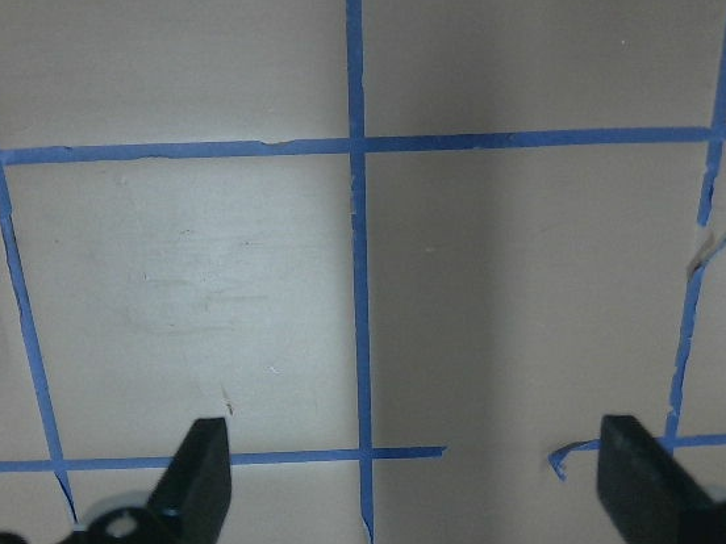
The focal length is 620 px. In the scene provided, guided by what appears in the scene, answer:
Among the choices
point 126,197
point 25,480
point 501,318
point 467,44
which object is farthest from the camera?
point 25,480

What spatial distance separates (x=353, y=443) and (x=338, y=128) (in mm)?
241

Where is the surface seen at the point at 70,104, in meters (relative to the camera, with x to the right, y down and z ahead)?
(-0.189, -0.108, 0.399)

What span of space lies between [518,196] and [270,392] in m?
0.23

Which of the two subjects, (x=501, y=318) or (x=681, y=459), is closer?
(x=501, y=318)

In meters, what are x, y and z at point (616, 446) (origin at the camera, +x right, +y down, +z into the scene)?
(0.055, 0.038, 0.132)

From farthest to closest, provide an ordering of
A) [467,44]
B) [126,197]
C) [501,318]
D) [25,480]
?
[25,480] → [501,318] → [126,197] → [467,44]

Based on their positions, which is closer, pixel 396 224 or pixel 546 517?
pixel 396 224

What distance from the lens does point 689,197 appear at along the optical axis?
0.42 m

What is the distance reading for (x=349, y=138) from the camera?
40.8cm

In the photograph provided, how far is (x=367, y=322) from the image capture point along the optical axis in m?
0.45

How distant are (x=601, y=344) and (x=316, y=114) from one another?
26.6 cm

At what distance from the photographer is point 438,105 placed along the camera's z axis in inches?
15.83

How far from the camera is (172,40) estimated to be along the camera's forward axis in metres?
0.39

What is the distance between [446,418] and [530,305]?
4.33 inches

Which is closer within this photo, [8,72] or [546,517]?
[8,72]

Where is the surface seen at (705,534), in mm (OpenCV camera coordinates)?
(55, 42, 97)

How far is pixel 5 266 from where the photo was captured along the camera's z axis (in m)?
0.43

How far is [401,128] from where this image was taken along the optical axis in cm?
40.7

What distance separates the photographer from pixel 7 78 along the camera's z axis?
0.39 metres

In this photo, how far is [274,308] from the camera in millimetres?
445

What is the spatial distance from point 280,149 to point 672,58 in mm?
260

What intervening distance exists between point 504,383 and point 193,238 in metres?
0.25
